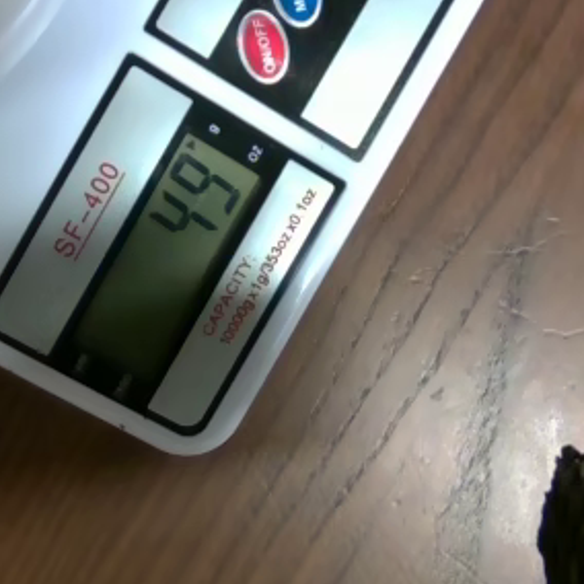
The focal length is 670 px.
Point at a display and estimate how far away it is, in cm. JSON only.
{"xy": [155, 286], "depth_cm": 14.9}
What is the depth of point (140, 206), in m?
0.15
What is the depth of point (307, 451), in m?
0.17
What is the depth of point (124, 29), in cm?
14.3
